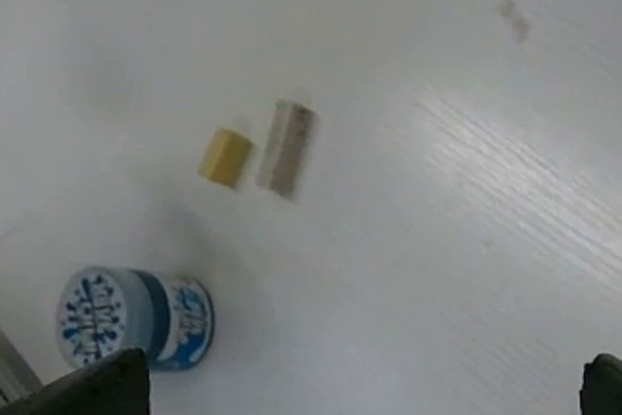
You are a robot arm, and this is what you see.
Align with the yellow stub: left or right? left
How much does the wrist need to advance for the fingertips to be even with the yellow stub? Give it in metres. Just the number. 0.271
